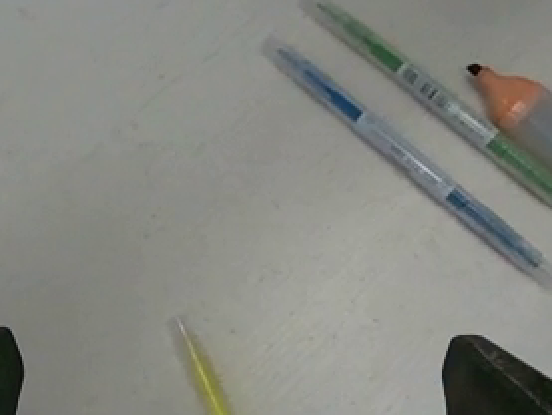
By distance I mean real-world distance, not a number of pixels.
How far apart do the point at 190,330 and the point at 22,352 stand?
0.226 ft

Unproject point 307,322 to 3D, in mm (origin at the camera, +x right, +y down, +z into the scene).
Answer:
(13, 46, 311)

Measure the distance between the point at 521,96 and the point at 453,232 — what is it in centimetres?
6.1

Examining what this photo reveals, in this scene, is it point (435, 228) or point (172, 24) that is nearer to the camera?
point (435, 228)

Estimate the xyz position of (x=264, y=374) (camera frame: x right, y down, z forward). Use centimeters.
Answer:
(-0.5, 6.6, 30.5)

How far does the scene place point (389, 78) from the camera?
0.338 metres

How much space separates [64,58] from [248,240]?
0.380ft

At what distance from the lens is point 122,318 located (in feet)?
1.029

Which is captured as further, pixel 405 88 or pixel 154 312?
pixel 405 88

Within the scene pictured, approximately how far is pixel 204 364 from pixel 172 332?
1.9 centimetres

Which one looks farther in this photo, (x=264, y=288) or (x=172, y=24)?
(x=172, y=24)

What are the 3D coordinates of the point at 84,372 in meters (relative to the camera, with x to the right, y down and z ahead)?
(-0.077, 0.066, 0.308)

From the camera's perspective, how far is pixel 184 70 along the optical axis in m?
0.342

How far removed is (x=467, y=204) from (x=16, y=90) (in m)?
0.198

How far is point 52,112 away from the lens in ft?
1.113

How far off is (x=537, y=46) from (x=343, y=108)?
0.288ft

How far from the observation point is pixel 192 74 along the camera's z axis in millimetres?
342

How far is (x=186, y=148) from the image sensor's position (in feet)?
1.091

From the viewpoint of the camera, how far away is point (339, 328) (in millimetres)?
310

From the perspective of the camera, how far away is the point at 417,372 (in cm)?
30.4

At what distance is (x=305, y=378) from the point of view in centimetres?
30.5
